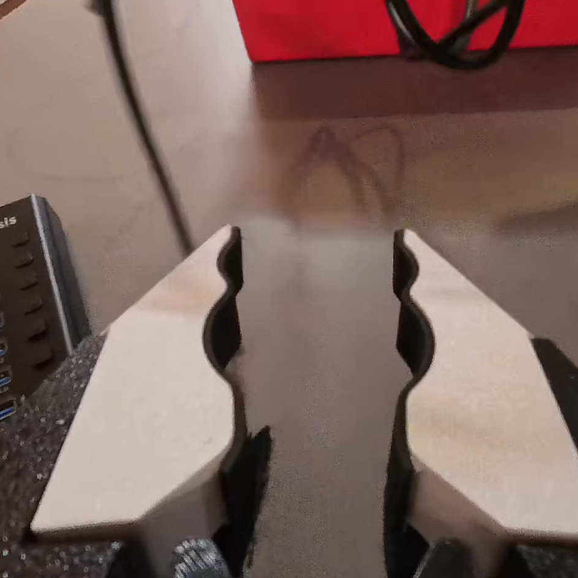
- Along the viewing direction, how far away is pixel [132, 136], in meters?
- 0.310 meters
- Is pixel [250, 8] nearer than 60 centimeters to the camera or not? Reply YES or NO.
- YES
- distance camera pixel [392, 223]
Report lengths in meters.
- 0.245 meters
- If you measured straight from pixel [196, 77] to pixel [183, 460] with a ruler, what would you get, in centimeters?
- 32.2 centimeters
